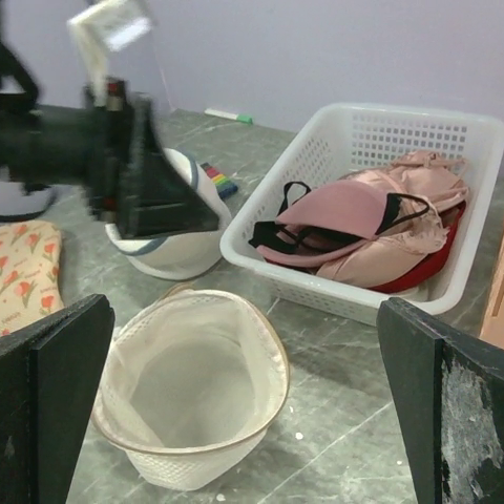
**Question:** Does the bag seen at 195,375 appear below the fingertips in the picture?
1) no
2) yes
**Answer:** 2

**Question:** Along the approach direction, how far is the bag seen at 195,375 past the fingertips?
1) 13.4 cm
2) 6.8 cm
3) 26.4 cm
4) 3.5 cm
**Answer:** 1

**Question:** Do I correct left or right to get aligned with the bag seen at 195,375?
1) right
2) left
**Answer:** 2

